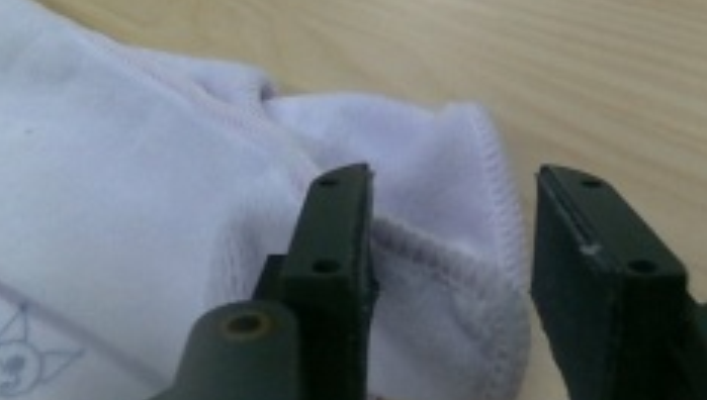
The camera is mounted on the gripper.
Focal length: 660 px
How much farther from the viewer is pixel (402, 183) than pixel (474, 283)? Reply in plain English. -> By about 4.9cm.
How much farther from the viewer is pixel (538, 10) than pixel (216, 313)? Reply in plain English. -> By about 15.6cm.
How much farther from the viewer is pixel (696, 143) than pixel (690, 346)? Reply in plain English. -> By about 11.5cm.
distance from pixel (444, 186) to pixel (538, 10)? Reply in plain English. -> Looks like 10.4cm.
